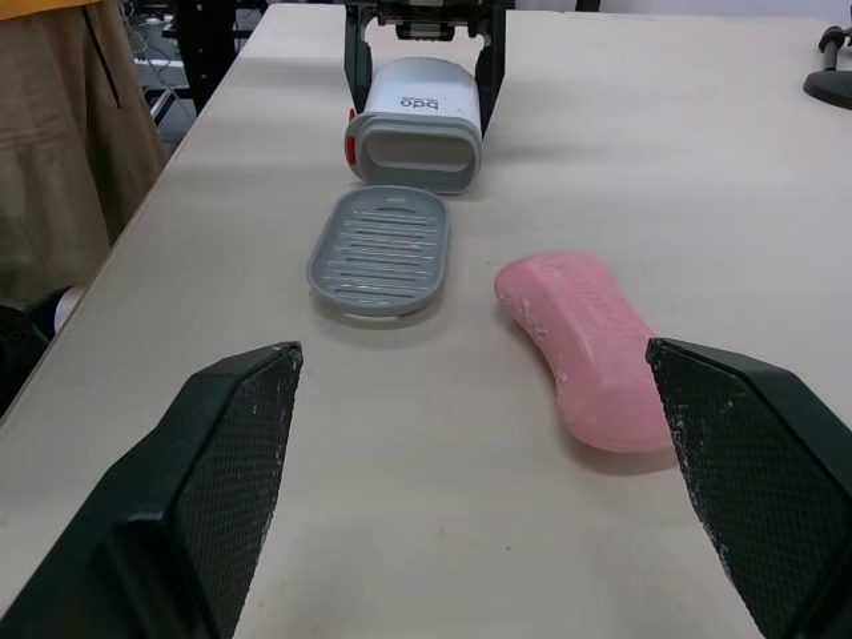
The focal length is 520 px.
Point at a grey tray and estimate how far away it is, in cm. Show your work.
Pixel: (377, 262)
Edges: (319, 240), (445, 261)
Size in pixels = sqrt((445 - 319)^2 + (261 - 240)^2) = 128 px
Real size ≈ 5.8 cm
Depth = focal length * real size / size in pixels = 520 * 5.8 / 128 = 23.6 cm
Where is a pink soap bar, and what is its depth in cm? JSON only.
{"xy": [566, 300], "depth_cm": 18.4}
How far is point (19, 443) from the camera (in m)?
0.164
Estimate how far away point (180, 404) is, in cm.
6.8
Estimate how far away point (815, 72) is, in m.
0.432
